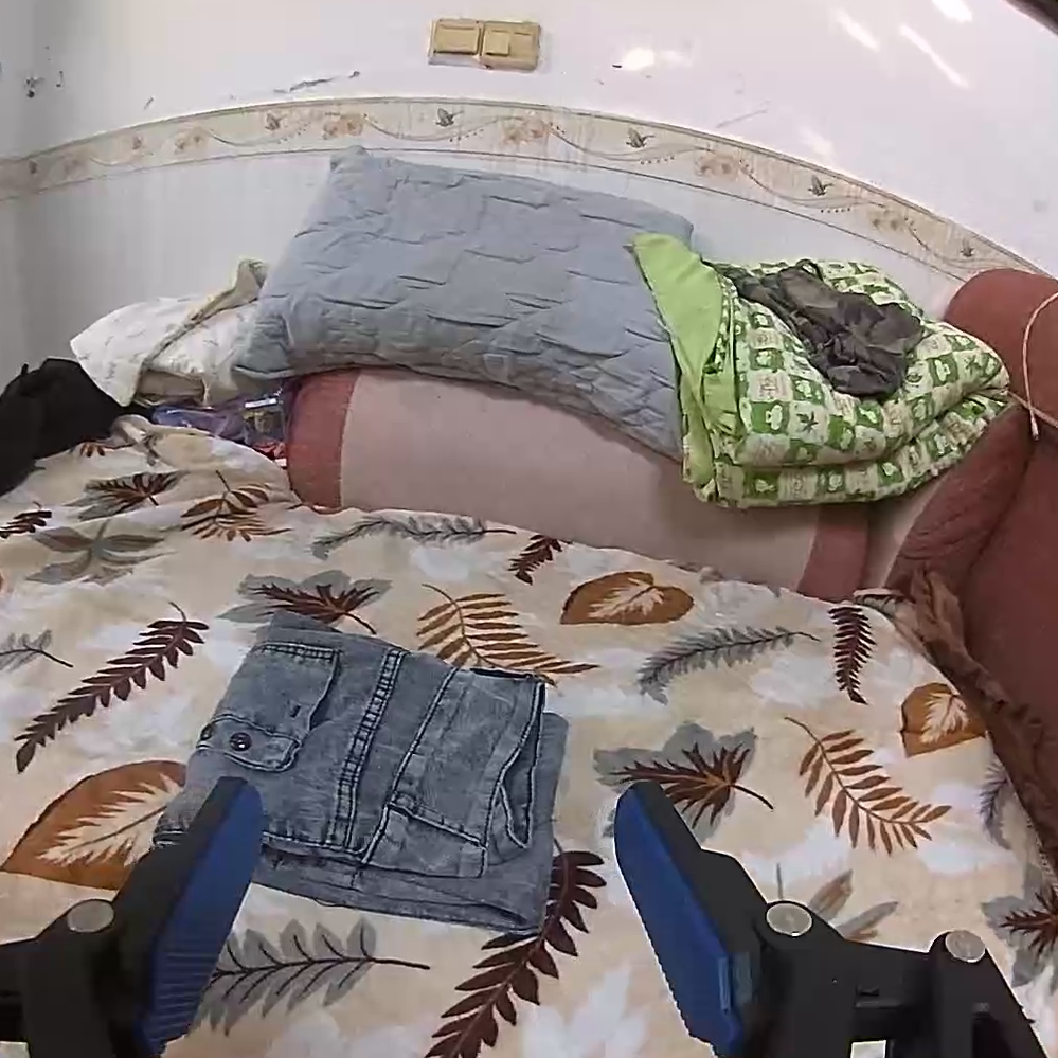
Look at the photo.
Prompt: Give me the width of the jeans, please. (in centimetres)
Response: Just about 23.6 cm.

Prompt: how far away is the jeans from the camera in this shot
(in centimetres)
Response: Around 41.2 cm.

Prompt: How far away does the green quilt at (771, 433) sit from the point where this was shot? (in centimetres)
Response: It's about 60.4 cm away.

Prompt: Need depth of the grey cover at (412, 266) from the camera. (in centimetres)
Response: Looks like 75.1 cm.

